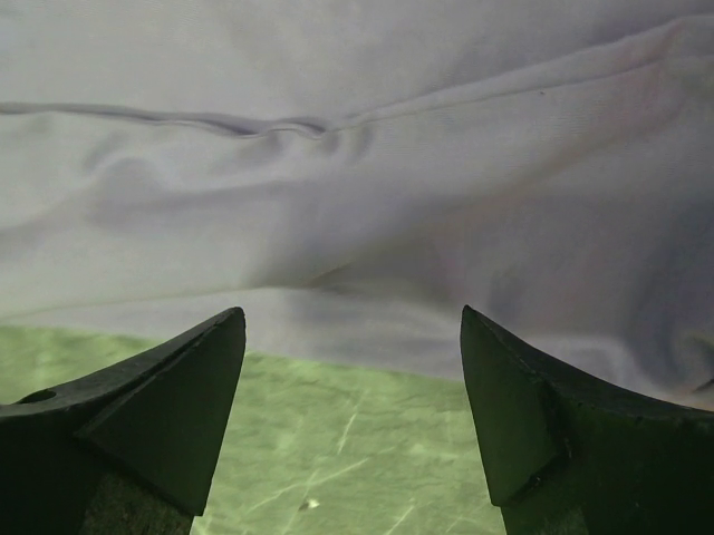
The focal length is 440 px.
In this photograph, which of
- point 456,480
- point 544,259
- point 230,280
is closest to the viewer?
point 544,259

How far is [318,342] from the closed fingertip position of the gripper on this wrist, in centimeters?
4.3

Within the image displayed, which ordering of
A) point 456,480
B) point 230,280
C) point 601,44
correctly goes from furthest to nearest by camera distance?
1. point 456,480
2. point 230,280
3. point 601,44

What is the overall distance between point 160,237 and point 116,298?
44 mm

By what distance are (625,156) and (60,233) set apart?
21.4cm

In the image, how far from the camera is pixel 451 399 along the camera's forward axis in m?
0.189

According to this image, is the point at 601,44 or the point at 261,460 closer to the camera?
the point at 601,44

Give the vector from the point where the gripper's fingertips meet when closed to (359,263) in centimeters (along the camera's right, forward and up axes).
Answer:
(0.3, 1.6, 1.9)

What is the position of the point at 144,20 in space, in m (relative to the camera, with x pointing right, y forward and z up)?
(-0.070, 0.137, 0.077)

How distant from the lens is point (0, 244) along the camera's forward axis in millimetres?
191

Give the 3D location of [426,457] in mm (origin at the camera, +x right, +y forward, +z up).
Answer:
(29, 209, -92)

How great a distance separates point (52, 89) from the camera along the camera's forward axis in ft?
0.502

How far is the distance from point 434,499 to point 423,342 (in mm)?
100

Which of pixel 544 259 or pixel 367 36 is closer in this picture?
pixel 367 36

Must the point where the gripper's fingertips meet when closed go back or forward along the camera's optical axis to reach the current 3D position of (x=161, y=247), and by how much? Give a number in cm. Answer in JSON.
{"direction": "forward", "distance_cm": 2.8}

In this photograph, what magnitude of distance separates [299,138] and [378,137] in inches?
1.04

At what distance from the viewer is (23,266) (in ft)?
0.641

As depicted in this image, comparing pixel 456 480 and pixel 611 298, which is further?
pixel 456 480

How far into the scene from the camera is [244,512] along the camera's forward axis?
25.9 centimetres

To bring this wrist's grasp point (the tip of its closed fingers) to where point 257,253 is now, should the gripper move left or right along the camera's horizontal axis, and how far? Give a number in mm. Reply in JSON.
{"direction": "left", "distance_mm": 37}

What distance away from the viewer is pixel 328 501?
23.9 cm

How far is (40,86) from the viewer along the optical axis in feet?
0.502

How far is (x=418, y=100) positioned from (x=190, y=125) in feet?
0.258

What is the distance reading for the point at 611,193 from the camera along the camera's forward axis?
0.450ft

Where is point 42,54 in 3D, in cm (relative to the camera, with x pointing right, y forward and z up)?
(-11.0, 14.8, 7.2)

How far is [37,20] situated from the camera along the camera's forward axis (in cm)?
14.3

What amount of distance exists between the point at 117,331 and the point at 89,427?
0.157 metres
